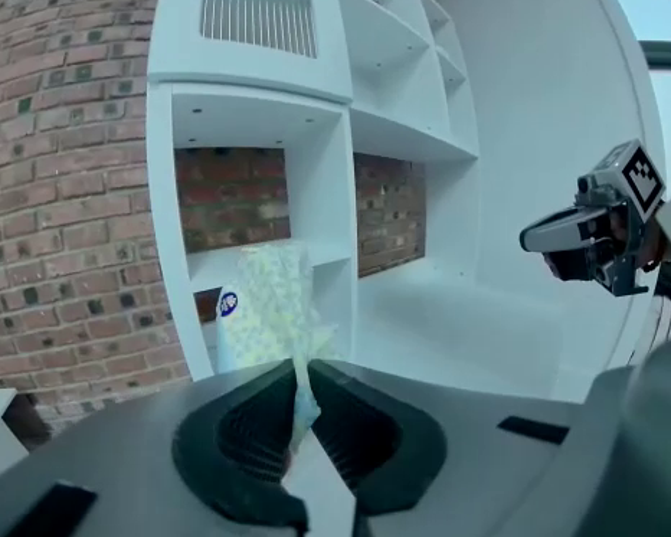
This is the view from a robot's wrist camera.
please estimate depth for the spot at pixel (x=291, y=89)
Use centimeters. Answer in a sentence. The estimated depth of the spot at pixel (x=291, y=89) from the camera is 25.0cm.
please estimate depth for the spot at pixel (x=480, y=301)
Use centimeters. Answer in a sentence. The spot at pixel (x=480, y=301) lies at roughly 71.9cm from the camera.
What's the depth to the spot at pixel (x=434, y=78)? Use centimeters. Answer in a sentence. The z-distance from the camera to the spot at pixel (x=434, y=78) is 51.2cm.
I'm wondering how far the spot at pixel (x=291, y=89) is from the spot at pixel (x=432, y=196). Use centimeters. Answer in a sentence. The spot at pixel (x=291, y=89) lies at a distance from the spot at pixel (x=432, y=196) of about 85.7cm.
What's the depth to the spot at pixel (x=432, y=196)? Use centimeters. Answer in a sentence. The distance between the lens and the spot at pixel (x=432, y=196) is 93.9cm.
How far apart, point to point, are the spot at pixel (x=491, y=226) and the spot at pixel (x=491, y=144)? Use centimeters. Answer in a sentence. The direct distance between the spot at pixel (x=491, y=226) and the spot at pixel (x=491, y=144) works out to 31.9cm.
From the camera, how far is the spot at pixel (x=491, y=226)? Use centimeters. Answer in a sentence. As far as I can tell, the spot at pixel (x=491, y=226) is 78.4cm from the camera.
